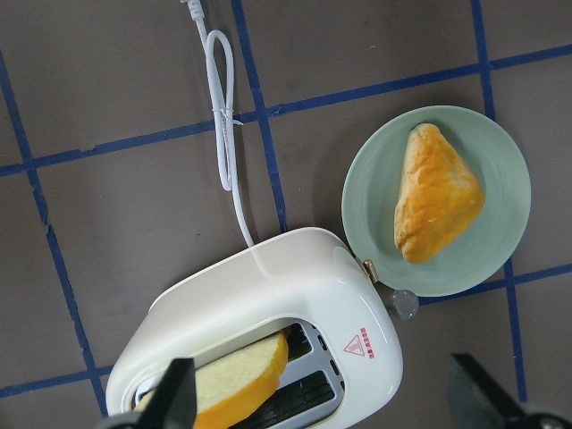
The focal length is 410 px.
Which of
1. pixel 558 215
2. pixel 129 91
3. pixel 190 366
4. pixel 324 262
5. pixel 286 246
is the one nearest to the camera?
pixel 190 366

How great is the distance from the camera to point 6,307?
1.491 ft

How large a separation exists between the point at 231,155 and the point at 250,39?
0.386 ft

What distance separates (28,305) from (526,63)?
1.963 ft

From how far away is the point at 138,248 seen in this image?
1.469 feet

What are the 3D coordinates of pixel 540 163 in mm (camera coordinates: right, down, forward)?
(273, -53, 451)

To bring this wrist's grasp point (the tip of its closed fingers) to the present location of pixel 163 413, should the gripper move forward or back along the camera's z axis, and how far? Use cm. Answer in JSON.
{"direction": "back", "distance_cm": 5.0}

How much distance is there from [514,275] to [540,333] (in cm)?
8.2

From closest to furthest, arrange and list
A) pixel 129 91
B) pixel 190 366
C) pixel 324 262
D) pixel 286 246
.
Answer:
pixel 190 366 < pixel 324 262 < pixel 286 246 < pixel 129 91

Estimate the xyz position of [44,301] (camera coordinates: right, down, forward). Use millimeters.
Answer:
(-273, 99, 455)

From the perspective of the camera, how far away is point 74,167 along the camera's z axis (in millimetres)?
430

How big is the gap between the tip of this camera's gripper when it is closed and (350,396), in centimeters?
17.3

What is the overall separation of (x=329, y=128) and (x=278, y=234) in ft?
0.414

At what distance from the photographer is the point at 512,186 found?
439 mm

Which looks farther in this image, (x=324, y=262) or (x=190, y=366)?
(x=324, y=262)

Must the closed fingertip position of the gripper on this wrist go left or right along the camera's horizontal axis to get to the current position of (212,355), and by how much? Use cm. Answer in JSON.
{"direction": "left", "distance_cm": 6.7}

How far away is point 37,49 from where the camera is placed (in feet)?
1.340

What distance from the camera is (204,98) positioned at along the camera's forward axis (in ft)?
1.390

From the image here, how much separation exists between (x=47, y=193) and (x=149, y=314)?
0.567 ft

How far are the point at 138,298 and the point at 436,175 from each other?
0.342m

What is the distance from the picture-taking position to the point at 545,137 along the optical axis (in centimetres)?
44.7

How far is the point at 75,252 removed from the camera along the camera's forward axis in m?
0.447

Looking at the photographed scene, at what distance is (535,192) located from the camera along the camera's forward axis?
457mm

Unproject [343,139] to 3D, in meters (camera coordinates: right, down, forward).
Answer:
(0.055, -0.076, 0.438)

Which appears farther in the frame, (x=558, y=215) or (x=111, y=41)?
(x=558, y=215)

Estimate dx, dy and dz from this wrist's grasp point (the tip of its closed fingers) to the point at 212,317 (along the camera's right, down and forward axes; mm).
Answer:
(-69, 18, 145)

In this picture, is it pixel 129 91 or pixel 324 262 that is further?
pixel 129 91
